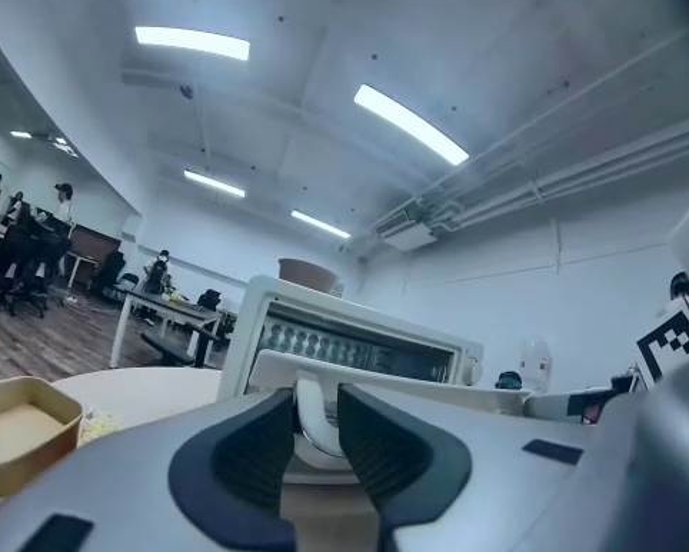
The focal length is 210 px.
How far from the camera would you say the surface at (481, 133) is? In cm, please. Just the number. 218
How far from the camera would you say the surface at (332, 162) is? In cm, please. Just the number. 310
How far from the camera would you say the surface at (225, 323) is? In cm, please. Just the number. 361
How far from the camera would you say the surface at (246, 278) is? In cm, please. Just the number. 422
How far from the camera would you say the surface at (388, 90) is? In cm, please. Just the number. 201
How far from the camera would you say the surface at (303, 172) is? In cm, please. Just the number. 340
